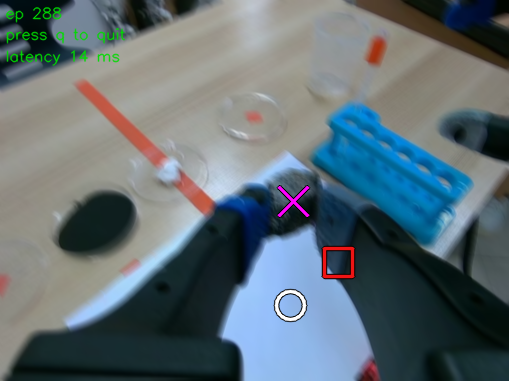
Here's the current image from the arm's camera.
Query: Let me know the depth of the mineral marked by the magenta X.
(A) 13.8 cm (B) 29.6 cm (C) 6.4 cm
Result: A
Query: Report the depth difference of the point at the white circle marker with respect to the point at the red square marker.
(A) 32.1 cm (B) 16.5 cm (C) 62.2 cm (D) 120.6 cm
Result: B
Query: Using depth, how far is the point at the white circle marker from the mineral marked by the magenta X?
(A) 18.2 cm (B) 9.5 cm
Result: A
